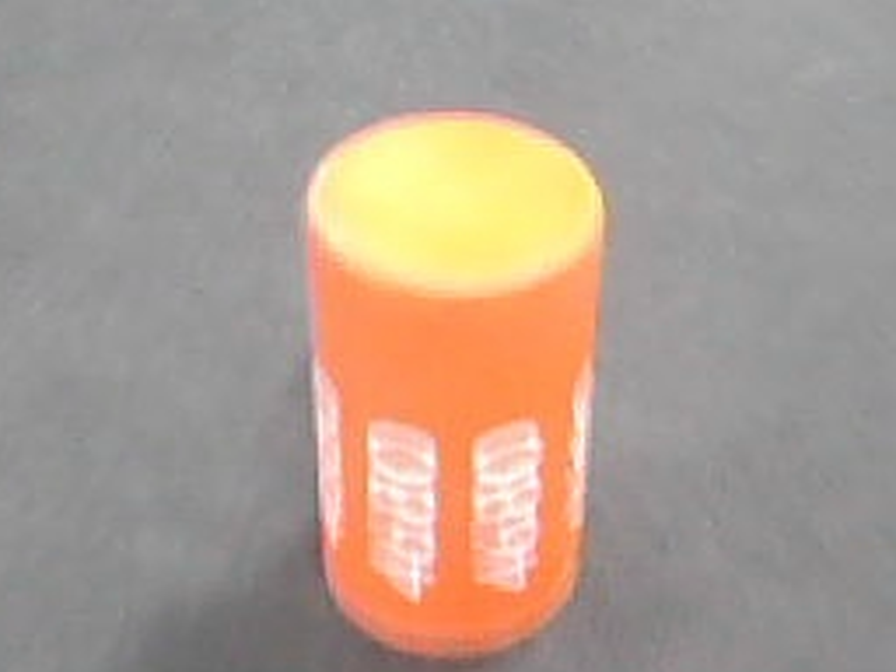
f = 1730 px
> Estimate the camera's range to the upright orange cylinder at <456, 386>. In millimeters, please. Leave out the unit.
255
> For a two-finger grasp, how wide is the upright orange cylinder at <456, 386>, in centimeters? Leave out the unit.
4.4
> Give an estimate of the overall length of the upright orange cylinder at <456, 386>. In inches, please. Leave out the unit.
3.6
